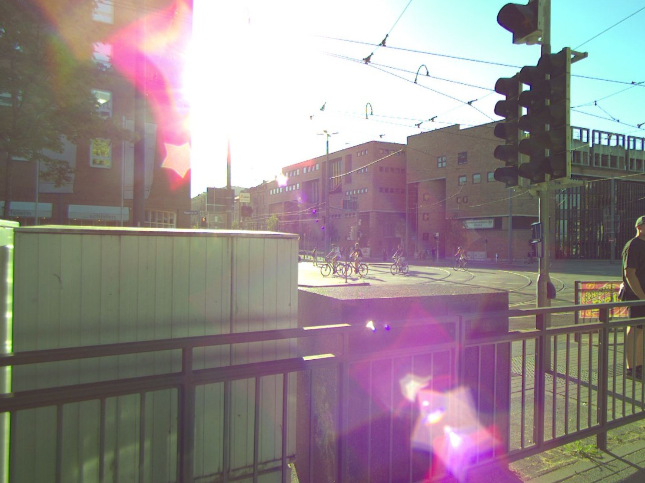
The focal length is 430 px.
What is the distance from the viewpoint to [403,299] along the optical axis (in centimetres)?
1225

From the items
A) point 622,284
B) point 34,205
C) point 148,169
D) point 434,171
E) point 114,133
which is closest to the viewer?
point 622,284

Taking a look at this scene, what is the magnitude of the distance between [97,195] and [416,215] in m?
58.2

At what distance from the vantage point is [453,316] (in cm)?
957

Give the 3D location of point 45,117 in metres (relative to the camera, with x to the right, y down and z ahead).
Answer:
(-8.21, -3.55, 12.91)

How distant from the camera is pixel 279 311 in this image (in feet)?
32.8

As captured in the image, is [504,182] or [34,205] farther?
[34,205]

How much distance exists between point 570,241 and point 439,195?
68.9ft

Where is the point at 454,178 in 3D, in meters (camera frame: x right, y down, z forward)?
(21.41, -9.83, 68.96)

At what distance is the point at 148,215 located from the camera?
27.5 meters

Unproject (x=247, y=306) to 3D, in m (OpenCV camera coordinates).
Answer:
(-1.88, 1.58, 10.91)

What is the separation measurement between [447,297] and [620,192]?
67732 mm

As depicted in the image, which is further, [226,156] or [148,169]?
[226,156]

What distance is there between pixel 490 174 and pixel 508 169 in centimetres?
31

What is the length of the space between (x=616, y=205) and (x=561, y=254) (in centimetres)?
1152

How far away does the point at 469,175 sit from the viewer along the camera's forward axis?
6690 cm

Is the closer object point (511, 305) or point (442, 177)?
point (511, 305)

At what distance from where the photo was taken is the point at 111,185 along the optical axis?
25.7 metres

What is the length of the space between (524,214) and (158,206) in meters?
56.8

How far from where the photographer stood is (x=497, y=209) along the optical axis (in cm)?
6304

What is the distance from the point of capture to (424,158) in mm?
73852

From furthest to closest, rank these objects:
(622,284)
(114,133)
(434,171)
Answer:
(434,171) > (114,133) > (622,284)

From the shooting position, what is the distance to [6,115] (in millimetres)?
11619
